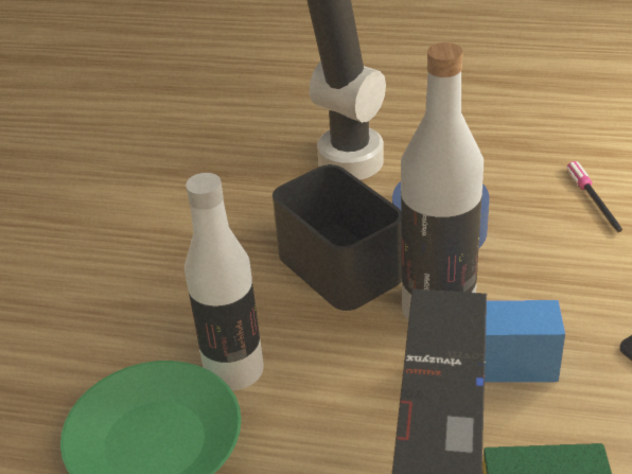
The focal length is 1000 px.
camera-nearest of the screwdriver at (586,186) and the block at (524,340)	the block
true distance the spot at pixel (442,273) to the screwdriver at (586,186)	295 millimeters
the bottle at (441,188) range from camera	903 millimeters
distance from camera to the spot at pixel (139,386)	969 millimeters
nearer to lens (the spot at pixel (209,95) / the spot at pixel (589,189))	the spot at pixel (589,189)
measured depth of the spot at pixel (442,273)	969 millimeters
depth at the spot at pixel (44,81)	1460 millimeters
